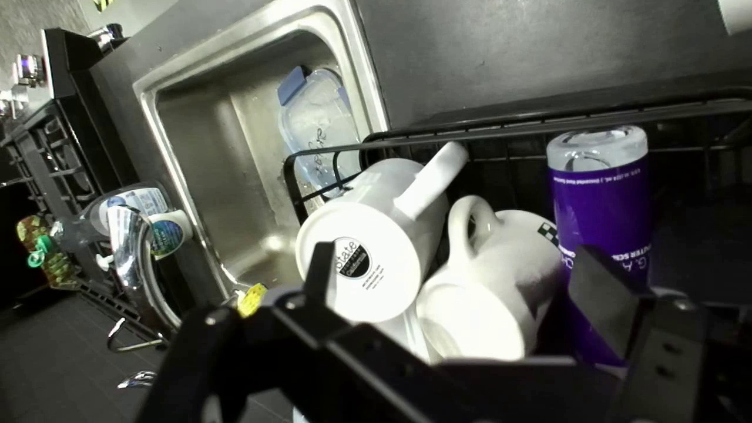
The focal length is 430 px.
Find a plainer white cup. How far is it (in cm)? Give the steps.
Pixel: (499, 276)
Edge pixels: (438, 270), (547, 311)
Span in pixels = sqrt((547 - 438)^2 + (311 - 270)^2) = 116 px
Real span ≈ 7.1 cm
Depth = focal length * real span / span in pixels = 430 * 7.1 / 116 = 26.3 cm
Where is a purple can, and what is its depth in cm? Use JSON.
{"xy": [601, 199], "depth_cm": 22.5}
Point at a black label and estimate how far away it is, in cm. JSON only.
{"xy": [357, 262], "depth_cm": 29.1}
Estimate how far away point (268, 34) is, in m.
0.482
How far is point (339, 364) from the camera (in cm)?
8.8
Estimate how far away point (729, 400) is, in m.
0.112
